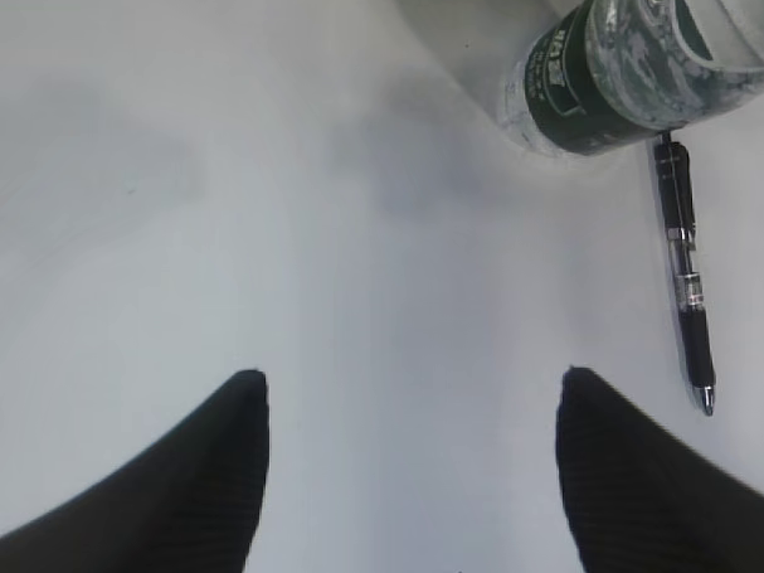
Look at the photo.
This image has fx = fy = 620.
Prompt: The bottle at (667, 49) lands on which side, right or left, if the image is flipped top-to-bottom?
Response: right

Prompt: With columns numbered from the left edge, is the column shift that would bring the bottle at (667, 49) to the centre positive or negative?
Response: negative

